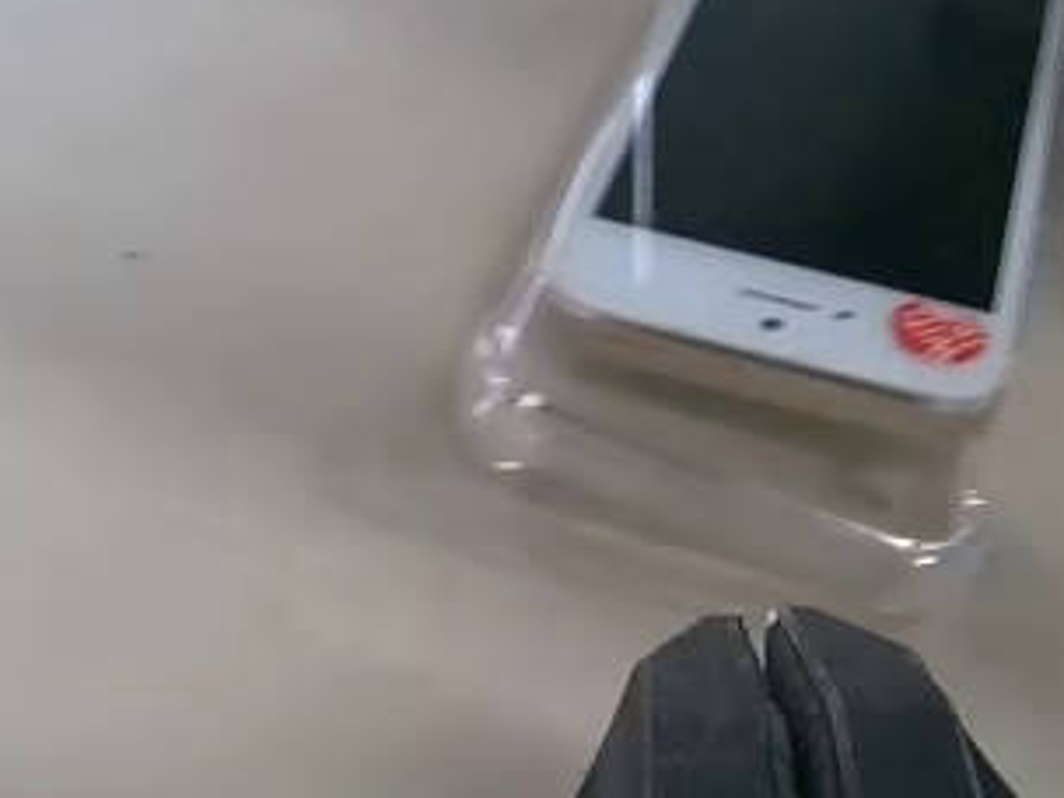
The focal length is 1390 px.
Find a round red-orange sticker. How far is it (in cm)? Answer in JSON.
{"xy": [939, 337], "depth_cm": 14.8}
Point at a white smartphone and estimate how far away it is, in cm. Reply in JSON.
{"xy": [806, 197], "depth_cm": 16.0}
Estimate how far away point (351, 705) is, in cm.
12.8
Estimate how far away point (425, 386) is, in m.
0.154
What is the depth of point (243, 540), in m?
0.138
